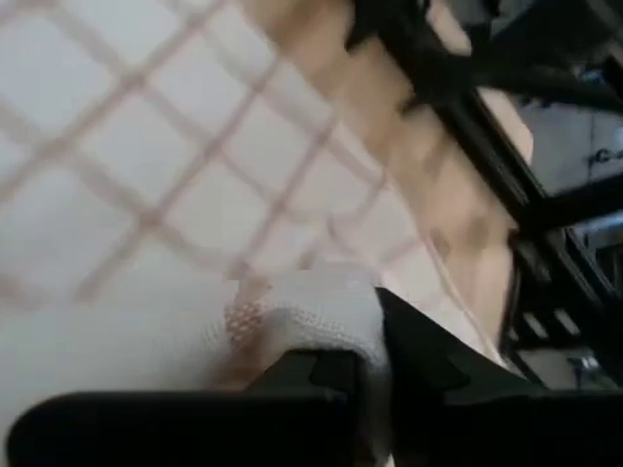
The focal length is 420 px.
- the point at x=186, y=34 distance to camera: 10.7 inches.
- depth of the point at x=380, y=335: 3.2 inches.
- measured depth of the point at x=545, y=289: 21.3 inches.
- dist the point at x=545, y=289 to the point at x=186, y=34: 20.4 inches.
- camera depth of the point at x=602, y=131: 163.4 inches.
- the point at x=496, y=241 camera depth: 17.4 inches.
